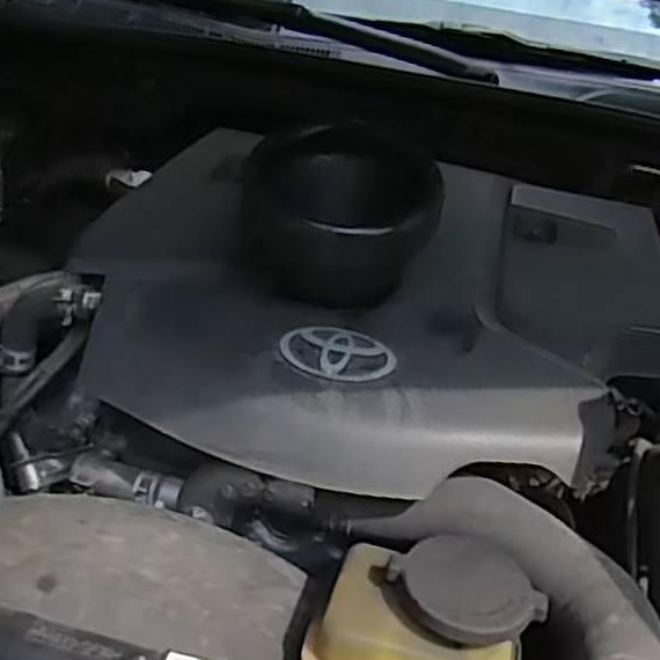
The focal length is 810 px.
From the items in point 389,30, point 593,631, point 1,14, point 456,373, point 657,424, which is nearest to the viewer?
point 593,631

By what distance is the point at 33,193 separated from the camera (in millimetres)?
1203

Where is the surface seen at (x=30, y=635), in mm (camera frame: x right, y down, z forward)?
(-134, 136, 378)

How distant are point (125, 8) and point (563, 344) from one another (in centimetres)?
87.0

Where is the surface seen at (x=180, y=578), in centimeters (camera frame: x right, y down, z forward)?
(-8.1, 13.4, 45.3)

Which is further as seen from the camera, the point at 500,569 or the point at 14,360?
the point at 14,360

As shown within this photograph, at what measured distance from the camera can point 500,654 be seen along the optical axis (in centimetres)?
39.9

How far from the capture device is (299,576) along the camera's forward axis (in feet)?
1.603

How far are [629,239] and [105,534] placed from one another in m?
0.507

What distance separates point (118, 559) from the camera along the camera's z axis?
45.7 cm

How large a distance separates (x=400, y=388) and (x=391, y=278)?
9.5cm

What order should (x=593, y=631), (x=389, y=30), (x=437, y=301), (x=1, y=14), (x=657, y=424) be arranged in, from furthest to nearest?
(x=1, y=14)
(x=389, y=30)
(x=657, y=424)
(x=437, y=301)
(x=593, y=631)

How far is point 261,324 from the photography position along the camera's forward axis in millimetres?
539

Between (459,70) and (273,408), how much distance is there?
68.2 centimetres

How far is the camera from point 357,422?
49.2 cm

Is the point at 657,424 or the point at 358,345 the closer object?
the point at 358,345

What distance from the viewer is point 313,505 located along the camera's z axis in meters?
0.519

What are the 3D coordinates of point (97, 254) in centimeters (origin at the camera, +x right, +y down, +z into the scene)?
(-17.8, -5.9, 63.0)

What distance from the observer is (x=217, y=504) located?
0.542 metres

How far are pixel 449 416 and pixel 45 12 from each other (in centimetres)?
96.2

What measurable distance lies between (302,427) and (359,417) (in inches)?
1.36

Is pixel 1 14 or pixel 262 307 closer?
pixel 262 307

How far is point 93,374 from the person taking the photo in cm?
55.1
